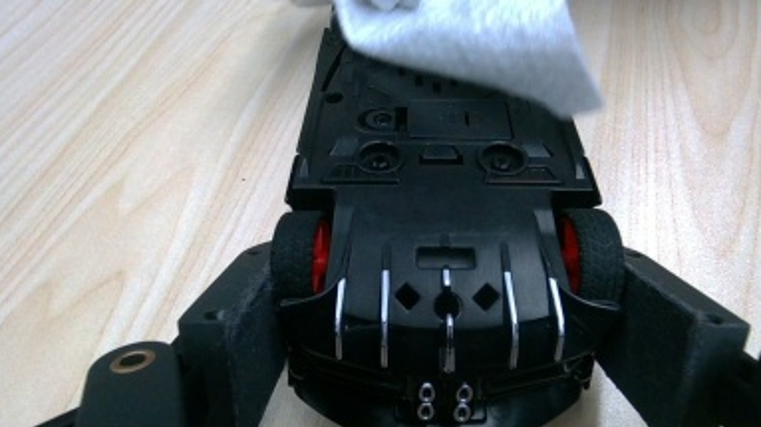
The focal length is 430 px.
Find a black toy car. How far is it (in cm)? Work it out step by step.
Position in the image: (448, 253)
Edges: (283, 218), (616, 300)
Size in the image = √((616 - 283)² + (300 - 218)²) = 343 px
Actual size ≈ 6.1 cm
Depth = focal length × actual size / size in the image = 430 × 6.1 / 343 = 7.6 cm
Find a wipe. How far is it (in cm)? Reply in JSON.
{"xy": [497, 44], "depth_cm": 9.8}
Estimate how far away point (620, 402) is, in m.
0.104
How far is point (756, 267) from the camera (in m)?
0.116
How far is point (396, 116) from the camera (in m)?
0.094
